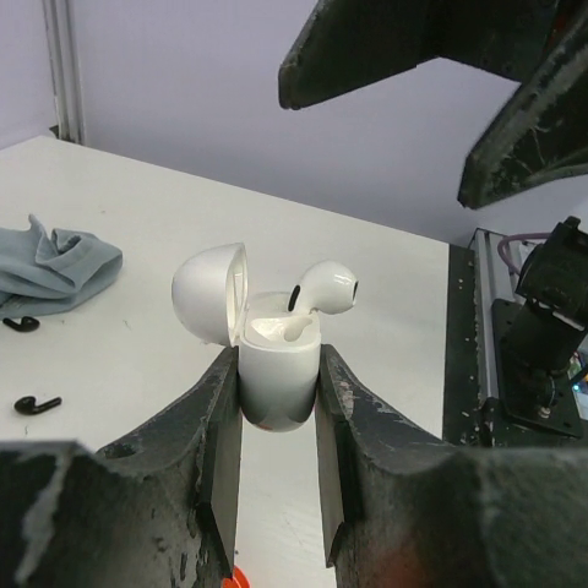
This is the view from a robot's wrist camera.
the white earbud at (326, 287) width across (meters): 0.017
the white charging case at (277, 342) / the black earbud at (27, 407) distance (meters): 0.321
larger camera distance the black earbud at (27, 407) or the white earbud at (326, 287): black earbud
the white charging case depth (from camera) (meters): 0.113
